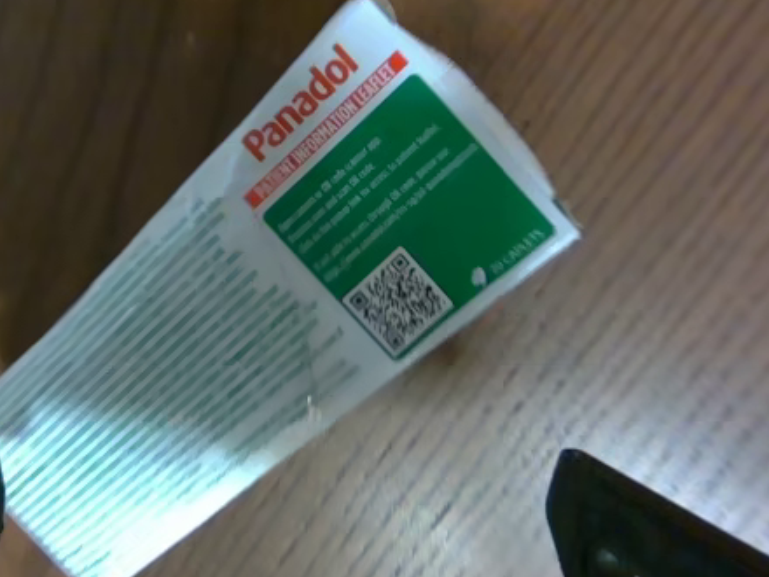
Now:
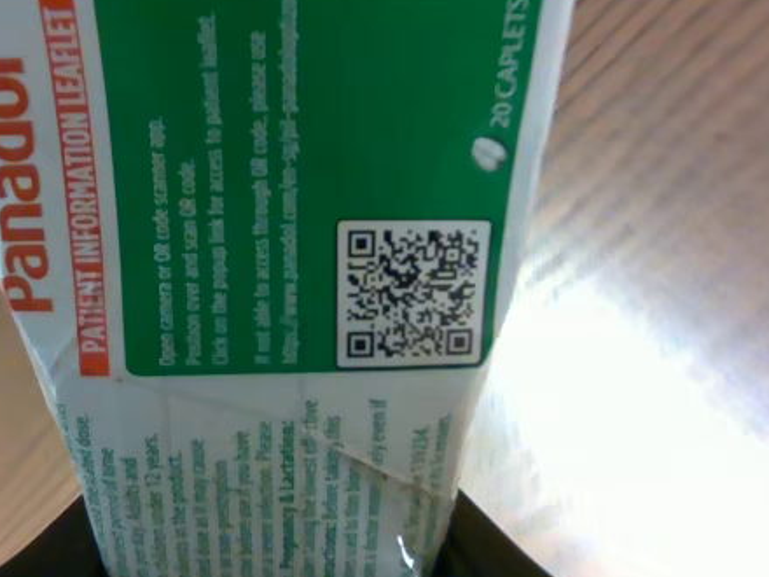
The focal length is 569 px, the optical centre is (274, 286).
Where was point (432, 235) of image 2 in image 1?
moved
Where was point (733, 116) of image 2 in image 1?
[754, 412]
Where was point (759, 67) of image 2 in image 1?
[761, 373]
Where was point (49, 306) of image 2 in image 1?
moved
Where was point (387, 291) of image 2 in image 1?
moved
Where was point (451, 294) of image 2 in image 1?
moved
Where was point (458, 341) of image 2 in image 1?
moved
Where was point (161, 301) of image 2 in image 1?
moved
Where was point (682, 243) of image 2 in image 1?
[748, 523]
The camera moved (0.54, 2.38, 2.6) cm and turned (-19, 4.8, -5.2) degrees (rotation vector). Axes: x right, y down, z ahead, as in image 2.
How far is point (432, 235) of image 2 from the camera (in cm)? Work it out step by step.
Same point in image 1: it moved, so can't triangulate
Depth by eye ~ 5.5 cm
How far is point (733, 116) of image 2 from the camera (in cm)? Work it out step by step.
Same point in image 1: (754, 412)
Lens distortion: small
With the camera's turn undone = (754, 412) rotated by (19, -4.8, 5.2) degrees = (662, 257)
Parallax in y = 257 - 116 = 141 px
Pixels from centre = 257 - 286 = -29 px
Depth = (focal length * move down - pixels from centre * move ahead) / parallax = (569 * 2.38 - (-29) * 2.6) / 141 = (1354.22 - (-75.4)) / 141 = 1429.62 / 141 = 10.1 cm
